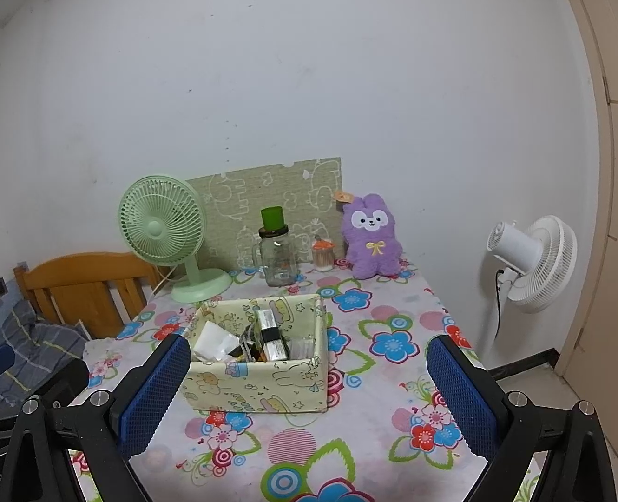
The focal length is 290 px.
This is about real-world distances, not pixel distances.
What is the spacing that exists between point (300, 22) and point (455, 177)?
613mm

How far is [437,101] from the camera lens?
0.656 meters

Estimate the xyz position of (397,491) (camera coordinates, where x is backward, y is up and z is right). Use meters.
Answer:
(-0.204, -0.244, 0.091)

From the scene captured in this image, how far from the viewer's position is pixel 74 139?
0.672 m

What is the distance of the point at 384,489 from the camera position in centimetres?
21.0

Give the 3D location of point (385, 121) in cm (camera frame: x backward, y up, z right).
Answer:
(-68.5, 34.4, 20.4)

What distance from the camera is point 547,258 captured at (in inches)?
21.75

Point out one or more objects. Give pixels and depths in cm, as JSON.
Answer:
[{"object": "fabric box", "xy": [259, 365], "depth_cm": 29.7}]

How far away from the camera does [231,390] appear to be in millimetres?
312

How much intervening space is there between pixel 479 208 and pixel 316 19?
0.722 meters

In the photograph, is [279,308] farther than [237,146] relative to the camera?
No

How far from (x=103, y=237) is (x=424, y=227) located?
3.387 feet

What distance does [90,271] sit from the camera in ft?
2.648

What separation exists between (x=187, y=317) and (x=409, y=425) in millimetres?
507

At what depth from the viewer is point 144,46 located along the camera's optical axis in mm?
586

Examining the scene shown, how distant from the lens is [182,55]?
0.610 metres

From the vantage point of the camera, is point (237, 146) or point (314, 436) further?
point (237, 146)

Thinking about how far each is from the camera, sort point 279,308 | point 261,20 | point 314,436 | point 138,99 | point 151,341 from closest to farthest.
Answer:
point 314,436, point 279,308, point 151,341, point 261,20, point 138,99
